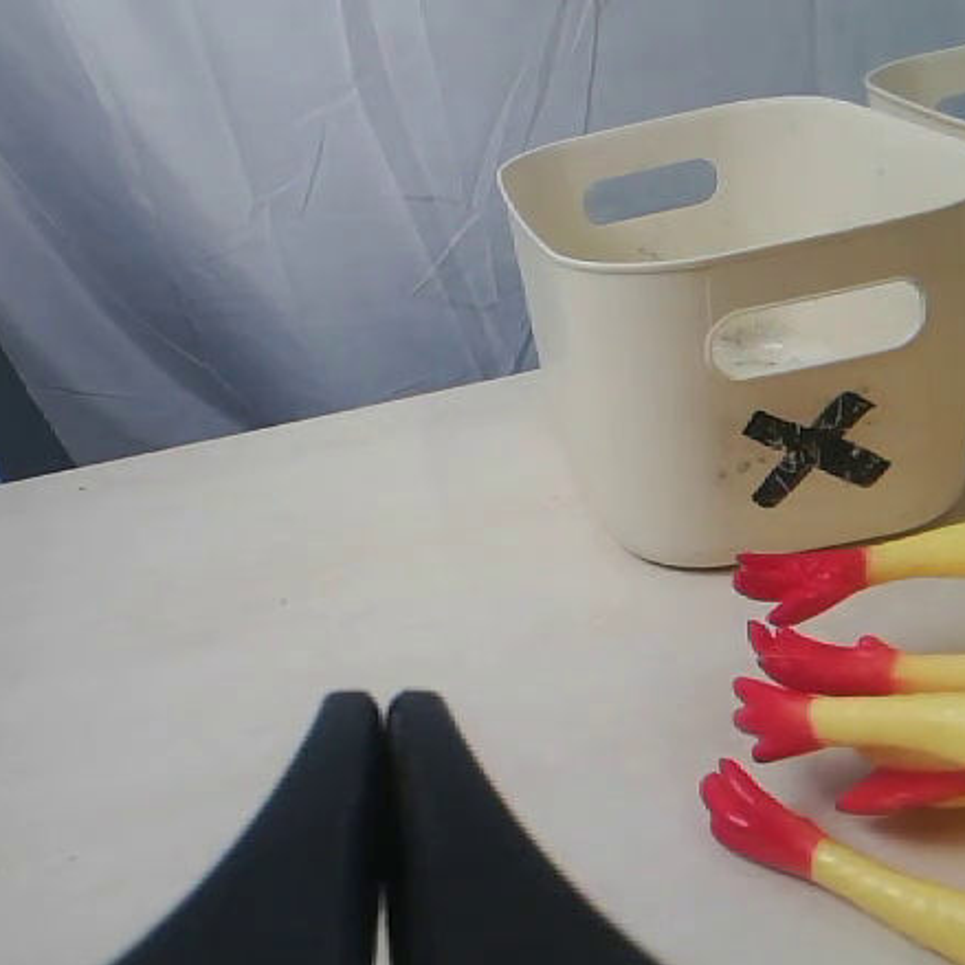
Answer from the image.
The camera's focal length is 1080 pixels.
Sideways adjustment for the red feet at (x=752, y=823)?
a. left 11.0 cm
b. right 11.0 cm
b
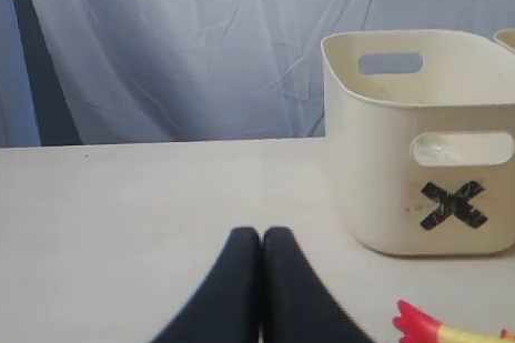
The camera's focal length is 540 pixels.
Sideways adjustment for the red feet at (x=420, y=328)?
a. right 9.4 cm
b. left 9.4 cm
a
